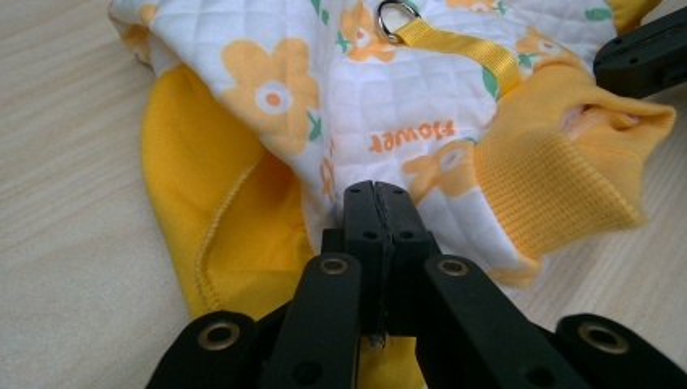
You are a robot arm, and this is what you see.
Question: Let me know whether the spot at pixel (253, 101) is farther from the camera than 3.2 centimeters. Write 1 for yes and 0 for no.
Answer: 1

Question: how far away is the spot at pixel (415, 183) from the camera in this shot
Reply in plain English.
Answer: About 9.5 centimeters.

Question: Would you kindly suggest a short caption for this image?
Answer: Gripper over a floral garment

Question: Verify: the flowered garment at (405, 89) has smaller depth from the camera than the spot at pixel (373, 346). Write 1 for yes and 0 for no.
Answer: 0

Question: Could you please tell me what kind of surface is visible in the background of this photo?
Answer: A pale, wood-grain surface

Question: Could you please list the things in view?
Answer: A white and yellow flowered garment with a metal ring on a yellow strap, a black gripper in front, part of another black device at the right edge, and a light wood-grain surface are in view.

